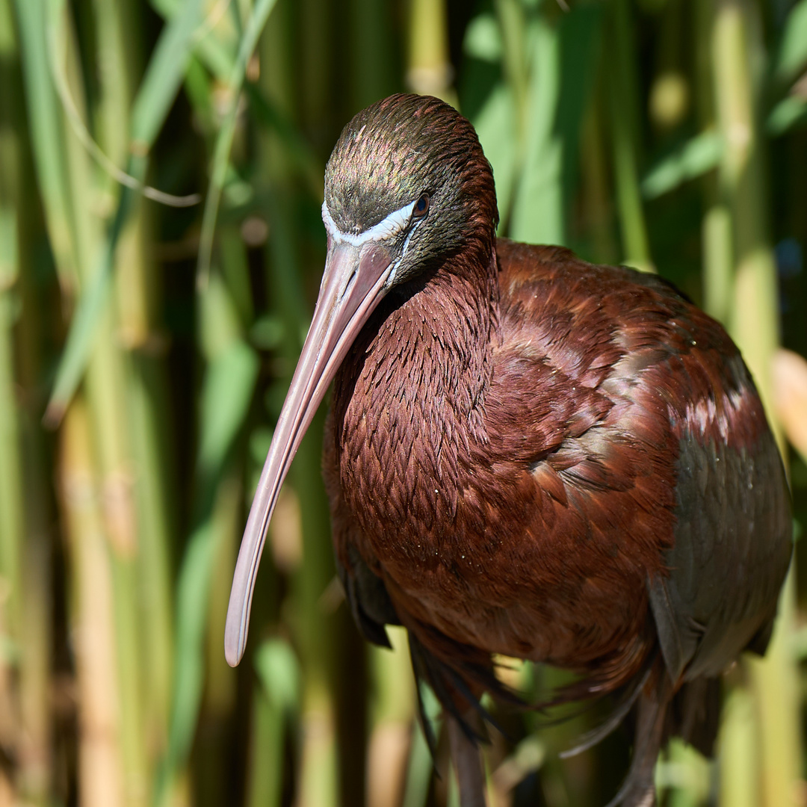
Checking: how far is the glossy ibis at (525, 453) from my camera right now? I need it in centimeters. 40.6 cm
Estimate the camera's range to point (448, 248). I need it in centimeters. 39.3 cm
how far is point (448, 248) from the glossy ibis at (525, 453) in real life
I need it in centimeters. 5.7 cm
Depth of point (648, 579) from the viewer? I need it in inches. 17.0 in
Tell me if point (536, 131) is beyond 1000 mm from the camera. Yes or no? no
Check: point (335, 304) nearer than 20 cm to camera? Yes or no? no
